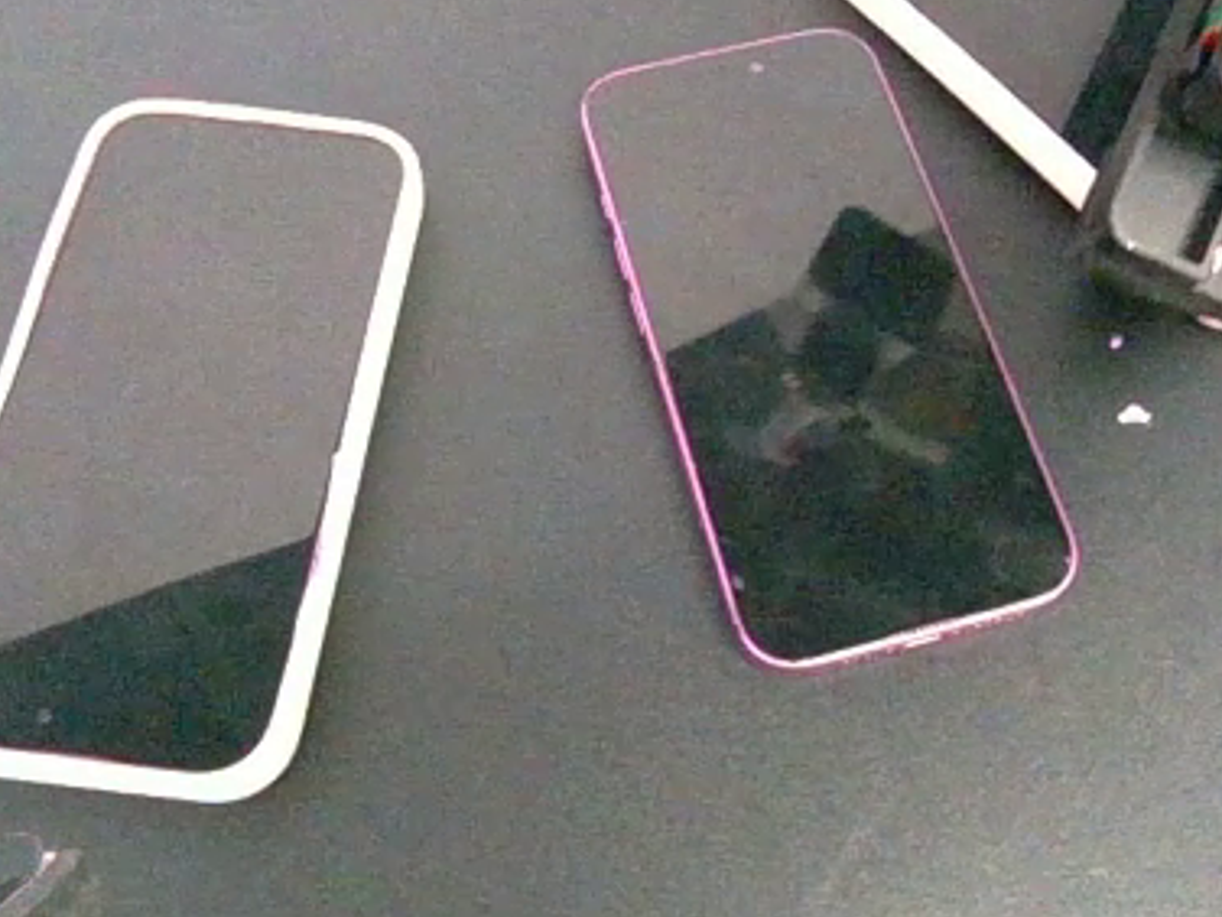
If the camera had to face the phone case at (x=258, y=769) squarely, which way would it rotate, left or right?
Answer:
left
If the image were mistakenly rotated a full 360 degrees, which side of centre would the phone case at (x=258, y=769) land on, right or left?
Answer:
left
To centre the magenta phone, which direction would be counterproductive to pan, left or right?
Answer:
left
